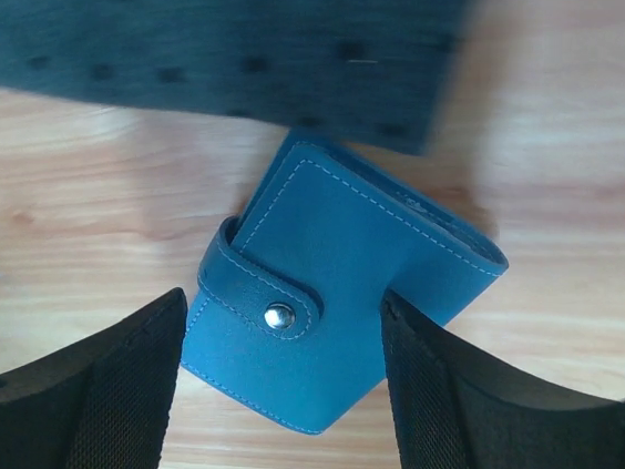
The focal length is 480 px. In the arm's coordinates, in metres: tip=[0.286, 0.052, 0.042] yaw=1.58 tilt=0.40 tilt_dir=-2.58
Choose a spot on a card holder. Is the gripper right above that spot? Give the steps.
Card holder: pixel (338, 237)
Spot straight below the gripper: (281, 300)
Gap right in the image ≈ 0.017 m
Gap up in the image ≈ 0.024 m
Image right, in the arm's axes = (cos(yaw), sin(yaw)) = (cos(1.58), sin(1.58)) = (-0.009, 1.000)
Image up, in the arm's axes = (-sin(yaw), cos(yaw)) = (-1.000, -0.009)
Move = gap right * image right + gap up * image up = 0.017 * (-0.009, 1.000) + 0.024 * (-1.000, -0.009) = (-0.024, 0.017) m
Goal = tip + move = (0.286, 0.052) + (-0.024, 0.017) = (0.262, 0.069) m
Length of the move = sqrt((-0.024)^2 + 0.017^2) = 0.029 m
Lined up (within 0.02 m)? 0.029 >= 0.02, so no
